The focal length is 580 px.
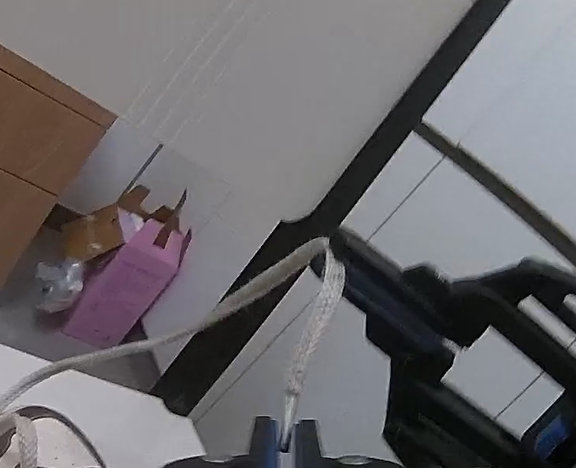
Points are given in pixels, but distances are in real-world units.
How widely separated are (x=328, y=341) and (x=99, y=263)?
500mm

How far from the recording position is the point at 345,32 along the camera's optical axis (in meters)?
0.388

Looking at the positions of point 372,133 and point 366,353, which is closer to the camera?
point 372,133

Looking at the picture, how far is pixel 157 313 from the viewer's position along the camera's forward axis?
1157 mm

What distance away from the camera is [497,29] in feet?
2.888

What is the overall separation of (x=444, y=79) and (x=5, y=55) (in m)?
0.635

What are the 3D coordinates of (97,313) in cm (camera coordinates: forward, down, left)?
(110.5, 15.3, 37.8)

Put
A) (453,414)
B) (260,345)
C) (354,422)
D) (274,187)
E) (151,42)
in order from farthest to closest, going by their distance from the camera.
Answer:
(260,345) > (354,422) > (274,187) > (151,42) > (453,414)

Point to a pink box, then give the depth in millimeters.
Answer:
(130, 288), 1106 millimeters

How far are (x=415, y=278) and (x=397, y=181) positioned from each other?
712 millimetres

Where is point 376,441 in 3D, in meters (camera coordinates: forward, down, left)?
(0.720, 0.269, -0.117)

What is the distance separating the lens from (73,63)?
0.315m

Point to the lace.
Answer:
(153, 346)

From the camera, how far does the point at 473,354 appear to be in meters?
0.681

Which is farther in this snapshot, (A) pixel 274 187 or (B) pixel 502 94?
(B) pixel 502 94

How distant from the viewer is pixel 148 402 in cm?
44.6

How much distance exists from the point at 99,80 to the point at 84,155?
617 mm

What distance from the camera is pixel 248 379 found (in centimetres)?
92.9

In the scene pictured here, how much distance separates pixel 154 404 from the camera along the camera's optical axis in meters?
0.450
